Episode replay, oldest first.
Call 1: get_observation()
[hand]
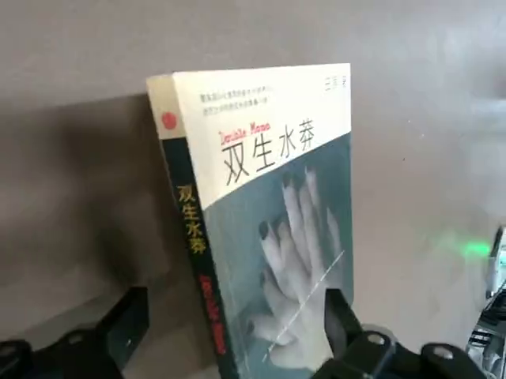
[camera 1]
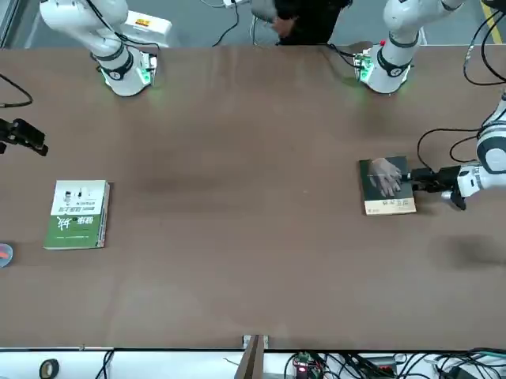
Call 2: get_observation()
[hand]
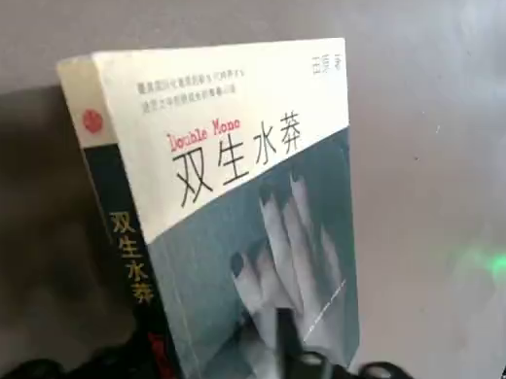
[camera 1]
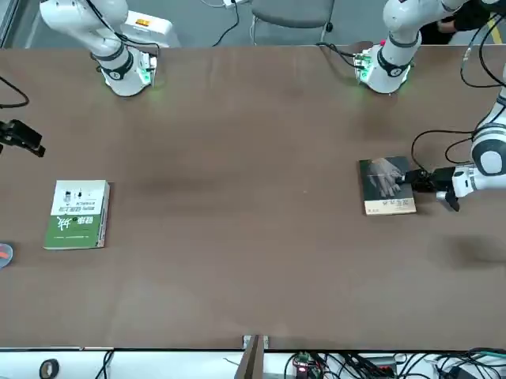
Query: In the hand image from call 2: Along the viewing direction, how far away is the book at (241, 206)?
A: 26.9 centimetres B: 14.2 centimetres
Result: B: 14.2 centimetres
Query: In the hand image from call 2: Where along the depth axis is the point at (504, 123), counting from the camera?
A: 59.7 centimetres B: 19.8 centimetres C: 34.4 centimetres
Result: A: 59.7 centimetres
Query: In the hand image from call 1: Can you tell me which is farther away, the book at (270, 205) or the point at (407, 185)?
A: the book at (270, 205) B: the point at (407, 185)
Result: B: the point at (407, 185)
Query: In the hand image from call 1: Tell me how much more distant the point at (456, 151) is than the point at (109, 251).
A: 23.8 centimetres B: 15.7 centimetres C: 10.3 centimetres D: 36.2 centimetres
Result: D: 36.2 centimetres
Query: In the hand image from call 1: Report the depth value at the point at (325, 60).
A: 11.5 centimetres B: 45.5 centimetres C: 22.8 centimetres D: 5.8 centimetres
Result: C: 22.8 centimetres
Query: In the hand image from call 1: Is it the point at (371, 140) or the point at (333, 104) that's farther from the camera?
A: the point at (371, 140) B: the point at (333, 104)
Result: A: the point at (371, 140)
